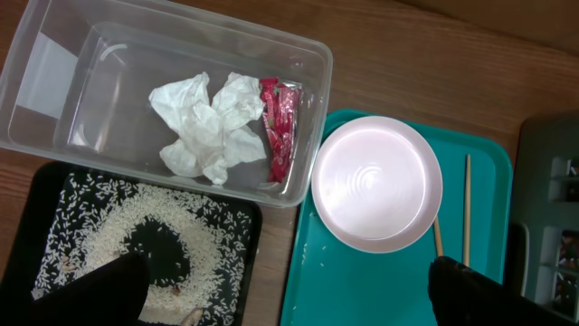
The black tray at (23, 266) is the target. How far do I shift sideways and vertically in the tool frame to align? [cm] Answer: left by 32.2, down by 19.3
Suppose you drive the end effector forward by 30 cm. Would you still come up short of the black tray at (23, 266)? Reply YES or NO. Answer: NO
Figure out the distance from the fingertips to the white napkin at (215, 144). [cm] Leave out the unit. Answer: 28.7
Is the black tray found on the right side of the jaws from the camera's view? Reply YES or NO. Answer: NO
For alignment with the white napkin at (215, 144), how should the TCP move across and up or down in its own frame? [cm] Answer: left by 9.1, down by 6.5
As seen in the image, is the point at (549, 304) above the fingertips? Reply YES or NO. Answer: NO
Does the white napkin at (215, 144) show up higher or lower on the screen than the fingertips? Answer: higher
